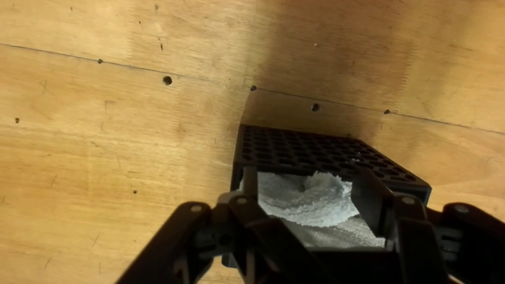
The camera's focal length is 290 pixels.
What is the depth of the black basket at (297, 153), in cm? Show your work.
True size ≈ 13.3 cm
Edge pixels: (234, 157), (406, 169)
Size in the image = √((406 − 234)² + (169 − 157)²) = 172 px
Depth = focal length × true size / size in the image = 290 × 13.3 / 172 = 22.4 cm
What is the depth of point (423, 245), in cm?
8.9
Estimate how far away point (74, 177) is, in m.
0.331
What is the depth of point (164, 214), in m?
0.344
